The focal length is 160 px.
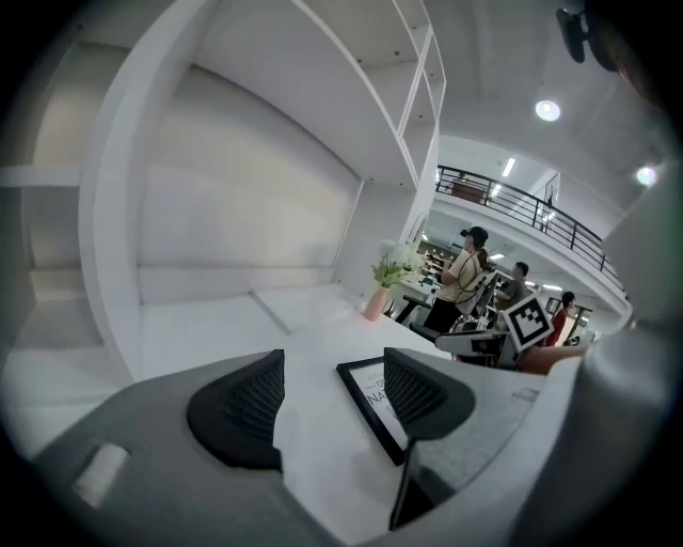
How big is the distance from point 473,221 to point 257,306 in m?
4.705

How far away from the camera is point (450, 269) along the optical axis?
1.252 m

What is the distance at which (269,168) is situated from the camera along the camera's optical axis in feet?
1.171

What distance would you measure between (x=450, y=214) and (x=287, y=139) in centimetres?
448.7

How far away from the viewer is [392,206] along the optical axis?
0.596 meters

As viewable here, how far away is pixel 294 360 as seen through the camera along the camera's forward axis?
0.932 feet

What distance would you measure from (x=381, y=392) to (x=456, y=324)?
1.449 meters

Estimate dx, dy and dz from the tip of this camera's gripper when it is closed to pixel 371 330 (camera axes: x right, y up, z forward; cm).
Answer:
(9.7, -13.2, 38.0)

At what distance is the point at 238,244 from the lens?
378mm

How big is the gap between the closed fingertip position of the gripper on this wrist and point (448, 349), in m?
0.230

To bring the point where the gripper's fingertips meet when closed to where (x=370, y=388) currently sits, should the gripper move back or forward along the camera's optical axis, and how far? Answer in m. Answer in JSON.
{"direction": "forward", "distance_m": 0.156}

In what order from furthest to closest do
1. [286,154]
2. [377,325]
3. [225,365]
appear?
[377,325] → [286,154] → [225,365]

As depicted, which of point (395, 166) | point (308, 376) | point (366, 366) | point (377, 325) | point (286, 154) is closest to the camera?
point (308, 376)

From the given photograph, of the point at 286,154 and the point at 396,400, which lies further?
the point at 286,154

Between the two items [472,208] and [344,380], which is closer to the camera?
[344,380]

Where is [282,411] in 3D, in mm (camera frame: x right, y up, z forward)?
(-81, -201, 182)

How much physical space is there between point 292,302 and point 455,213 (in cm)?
456.5

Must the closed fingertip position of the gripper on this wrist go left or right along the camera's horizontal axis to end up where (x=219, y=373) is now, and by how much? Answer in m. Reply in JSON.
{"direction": "left", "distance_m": 0.058}

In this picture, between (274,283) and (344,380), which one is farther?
(274,283)

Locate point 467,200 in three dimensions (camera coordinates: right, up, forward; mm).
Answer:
(3234, 1807, 3212)

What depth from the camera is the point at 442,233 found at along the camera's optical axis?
3902 millimetres

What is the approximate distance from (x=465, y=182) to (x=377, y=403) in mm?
5279

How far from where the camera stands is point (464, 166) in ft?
11.492

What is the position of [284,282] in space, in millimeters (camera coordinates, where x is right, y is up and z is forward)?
(-187, -35, 537)

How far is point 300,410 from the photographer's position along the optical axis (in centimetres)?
19.4

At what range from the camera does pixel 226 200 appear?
1.029ft

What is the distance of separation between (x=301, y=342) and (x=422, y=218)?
207.2 cm
